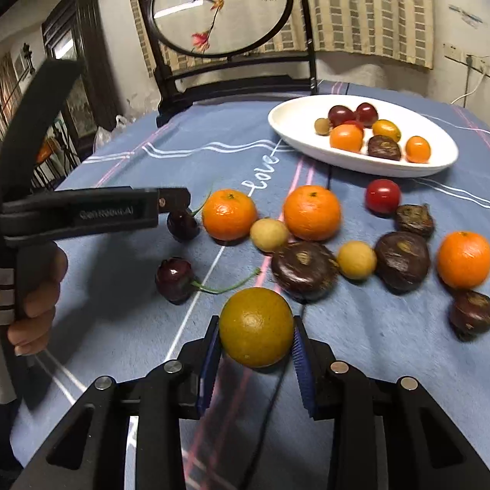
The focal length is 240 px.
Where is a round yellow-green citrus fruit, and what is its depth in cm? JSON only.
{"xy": [256, 327], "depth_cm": 9.9}
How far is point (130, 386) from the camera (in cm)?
6.8
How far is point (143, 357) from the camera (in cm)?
13.1
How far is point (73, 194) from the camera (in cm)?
7.9
